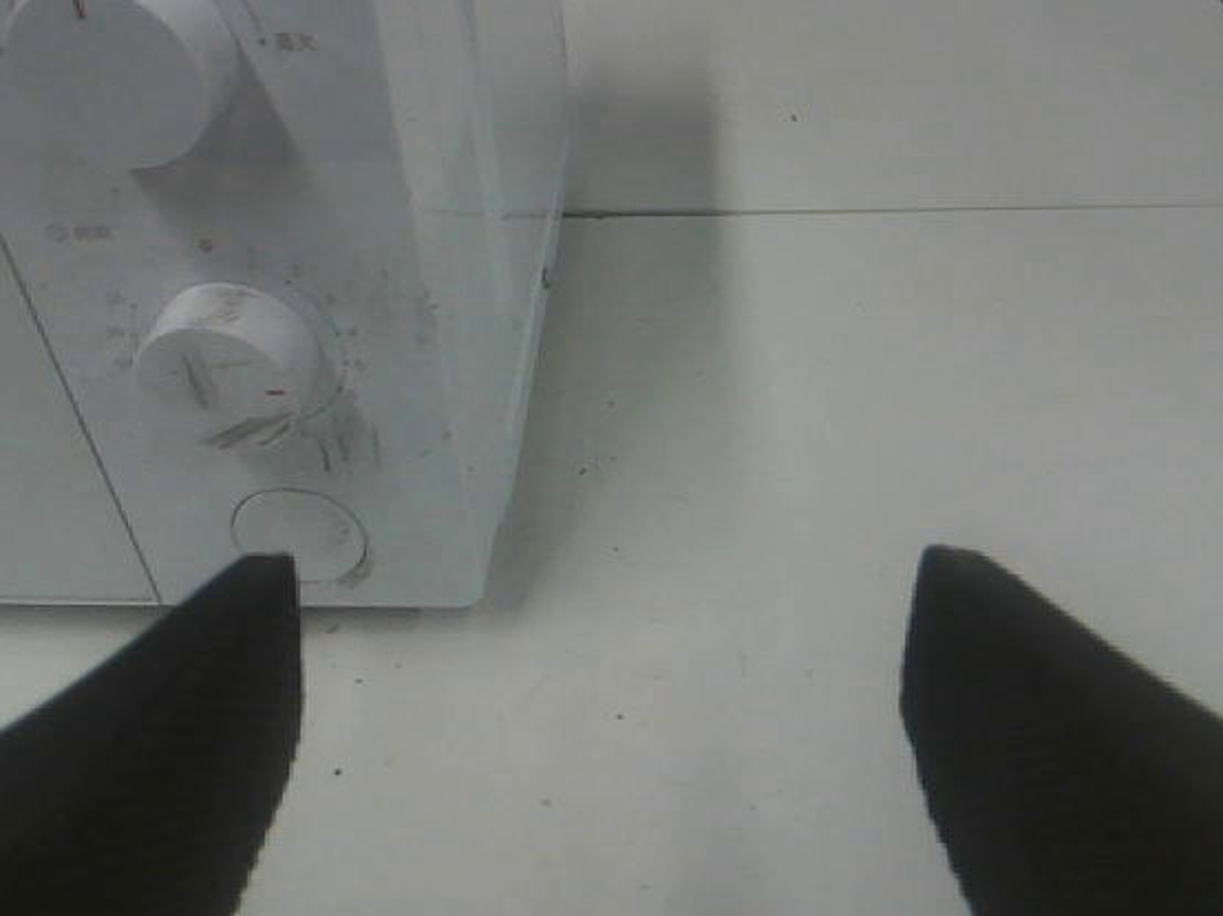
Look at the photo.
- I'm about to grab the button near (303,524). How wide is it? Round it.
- Approximately 4 centimetres.
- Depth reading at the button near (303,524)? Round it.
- Approximately 29 centimetres.
